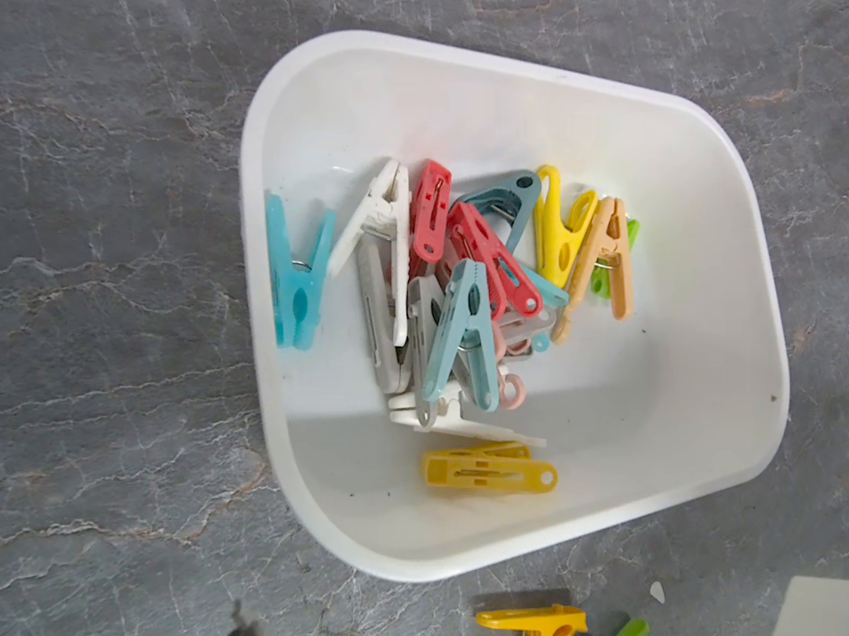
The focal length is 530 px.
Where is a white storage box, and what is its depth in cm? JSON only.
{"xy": [654, 407], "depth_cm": 28.5}
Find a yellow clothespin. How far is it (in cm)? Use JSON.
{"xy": [548, 626], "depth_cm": 23.2}
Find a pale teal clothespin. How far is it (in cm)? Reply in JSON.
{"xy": [297, 279], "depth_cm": 20.1}
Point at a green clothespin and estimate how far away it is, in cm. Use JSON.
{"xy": [632, 224], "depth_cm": 29.4}
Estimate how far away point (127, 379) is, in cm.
18.4
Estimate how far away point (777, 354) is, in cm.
24.6
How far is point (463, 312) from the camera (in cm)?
20.2
